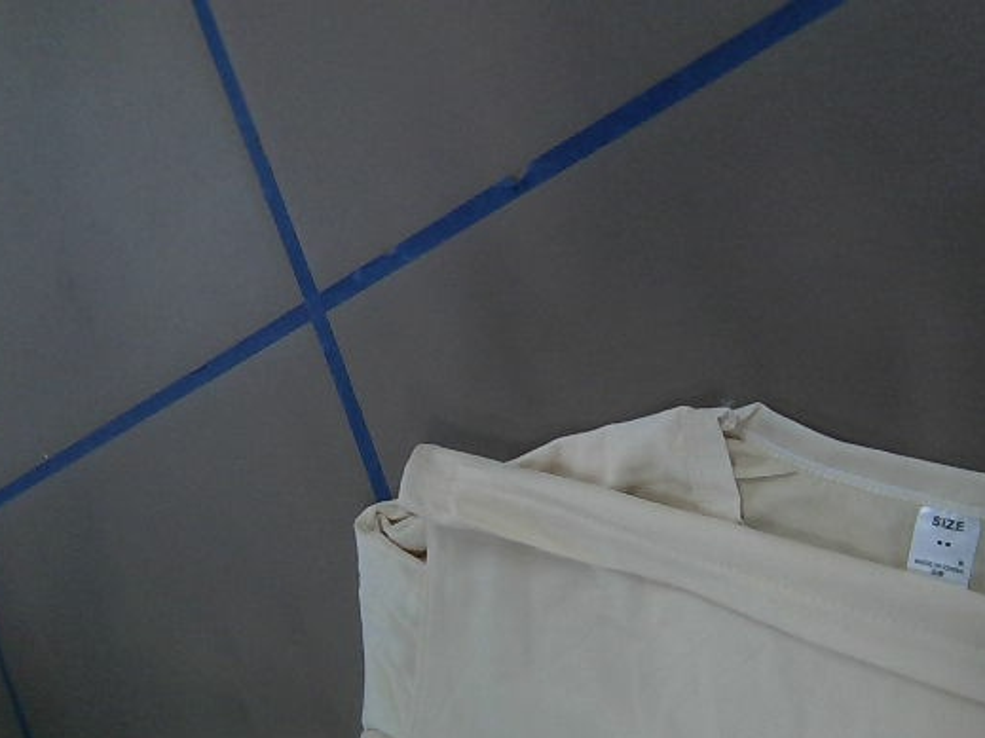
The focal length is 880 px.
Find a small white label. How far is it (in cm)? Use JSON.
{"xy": [942, 549], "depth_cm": 30.4}
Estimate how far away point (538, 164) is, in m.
0.354
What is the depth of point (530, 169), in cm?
35.7
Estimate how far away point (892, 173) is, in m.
0.296
